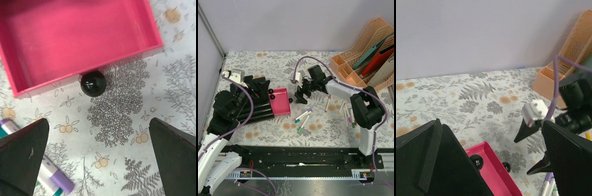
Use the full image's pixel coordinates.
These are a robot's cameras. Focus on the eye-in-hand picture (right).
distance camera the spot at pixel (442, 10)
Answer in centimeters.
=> 53.7 cm
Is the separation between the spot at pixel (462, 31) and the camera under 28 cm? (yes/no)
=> No
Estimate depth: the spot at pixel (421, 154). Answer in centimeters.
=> 10.7 cm
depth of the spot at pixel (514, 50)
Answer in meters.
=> 0.758 m
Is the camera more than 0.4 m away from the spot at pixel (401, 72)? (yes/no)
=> Yes
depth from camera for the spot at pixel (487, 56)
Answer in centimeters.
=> 73.0 cm
